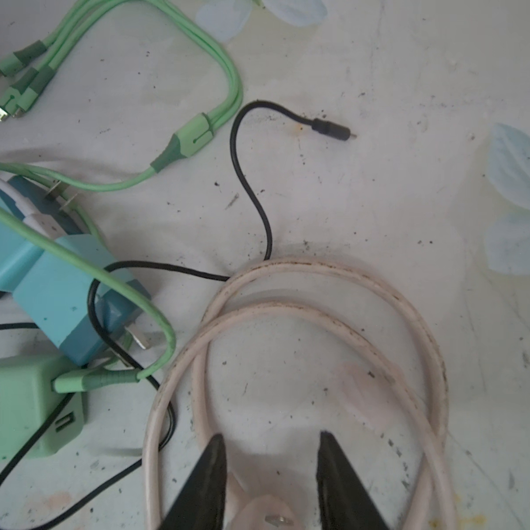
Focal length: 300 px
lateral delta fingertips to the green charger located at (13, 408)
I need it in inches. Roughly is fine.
4 inches to the left
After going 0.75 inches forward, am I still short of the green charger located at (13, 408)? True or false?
true
